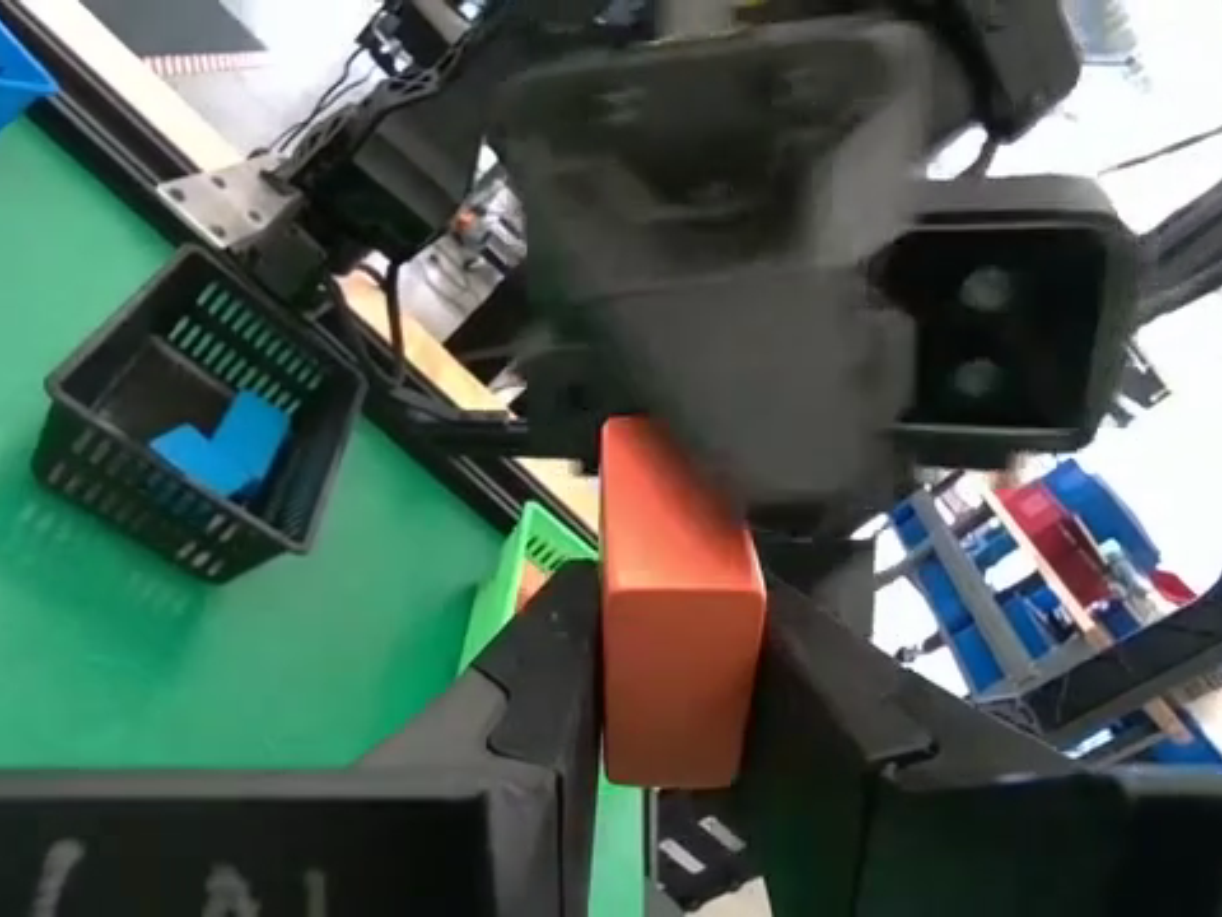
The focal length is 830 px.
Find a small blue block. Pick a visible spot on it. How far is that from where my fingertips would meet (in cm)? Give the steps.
Where the fingertips would meet: at (651, 611), depth ~ 11.0 cm
Small blue block: at (253, 429), depth ~ 41.7 cm
Ahead = object depth - fingertip depth = 41.7 - 11.0 = 30.7 cm
Right of the fingertips ~ -17.3 cm
Down from the fingertips ~ -3.8 cm
Total distance = sqrt(ahead**2 + right**2 + down**2) = sqrt(30.7**2 + (-17.3)**2 + (-3.8)**2) = 35.4 cm
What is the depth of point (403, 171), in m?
0.469
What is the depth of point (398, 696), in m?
0.396
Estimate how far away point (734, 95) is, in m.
0.112
